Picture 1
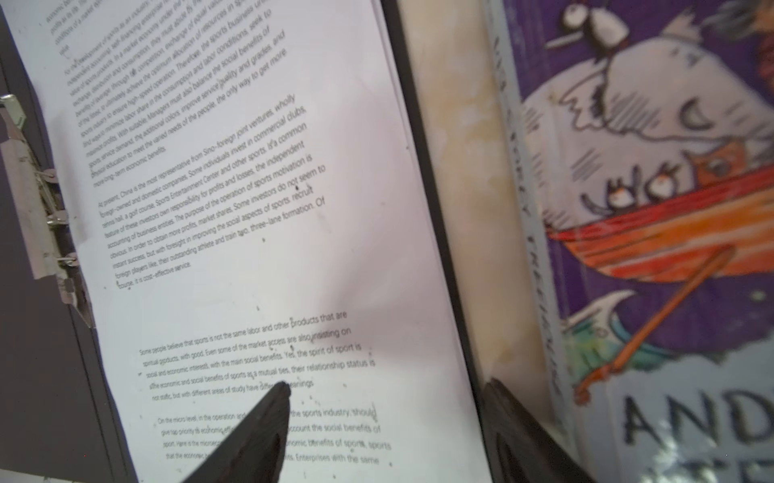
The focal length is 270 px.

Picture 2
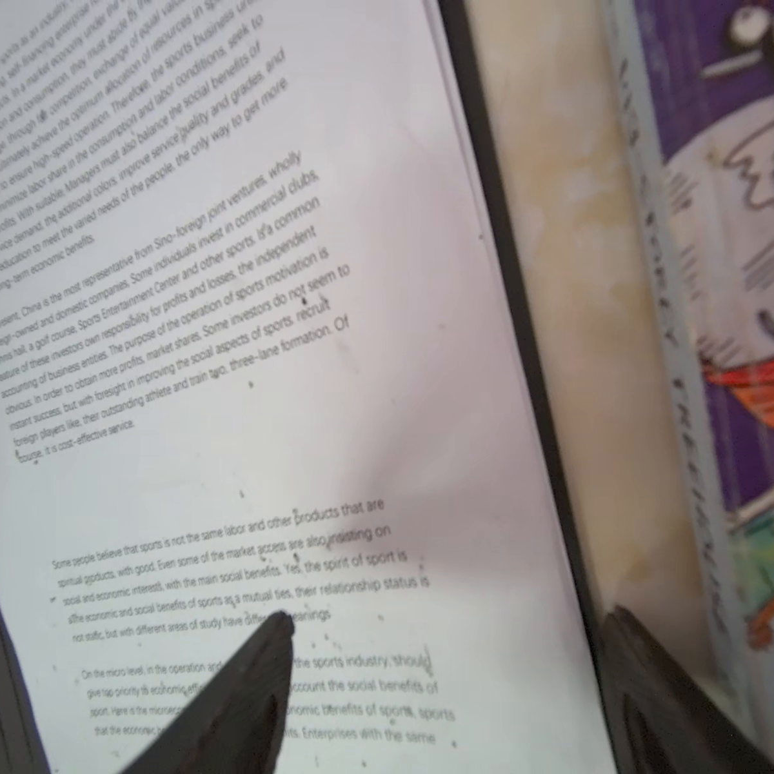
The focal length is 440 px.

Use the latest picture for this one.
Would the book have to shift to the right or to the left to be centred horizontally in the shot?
right
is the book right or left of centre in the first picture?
left
